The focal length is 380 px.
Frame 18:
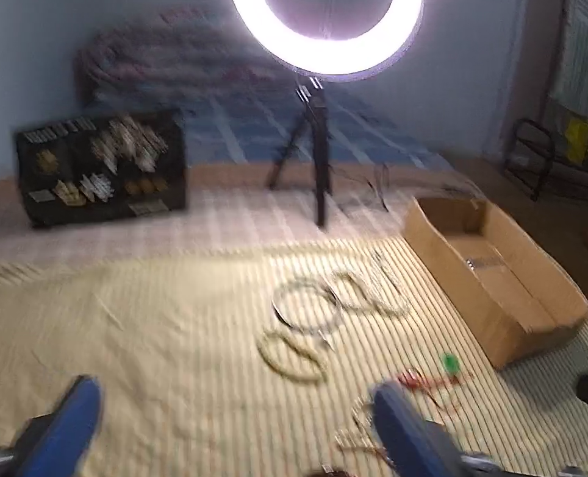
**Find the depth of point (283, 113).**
The distance from the camera to point (283, 113) is 1070 millimeters.

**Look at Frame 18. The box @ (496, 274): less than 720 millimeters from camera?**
Yes

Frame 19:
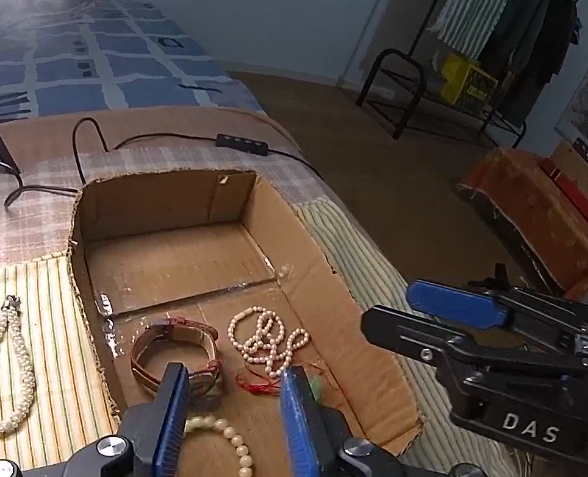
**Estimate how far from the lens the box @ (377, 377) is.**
The distance between the lens and the box @ (377, 377) is 248 millimeters.

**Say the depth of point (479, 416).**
Measured from the camera, point (479, 416) is 104 millimeters away.

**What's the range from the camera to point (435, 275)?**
The z-distance from the camera to point (435, 275) is 1058 millimeters.

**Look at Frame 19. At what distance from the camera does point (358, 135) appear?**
Along the camera's viewing axis, point (358, 135) is 1593 millimeters out.

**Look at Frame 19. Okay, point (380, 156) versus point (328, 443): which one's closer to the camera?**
The nearer to the camera, of point (380, 156) and point (328, 443), is point (328, 443).

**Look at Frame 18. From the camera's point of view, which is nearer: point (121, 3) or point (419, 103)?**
When point (121, 3) and point (419, 103) are compared by distance to the camera, the closer is point (121, 3).

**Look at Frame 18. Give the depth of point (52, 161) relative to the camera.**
The distance from the camera to point (52, 161) is 411 millimeters.

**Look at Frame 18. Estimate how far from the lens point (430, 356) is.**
Point (430, 356) is at a depth of 355 millimeters.

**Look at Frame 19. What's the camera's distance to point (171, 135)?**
In camera coordinates, point (171, 135) has a depth of 455 millimeters.

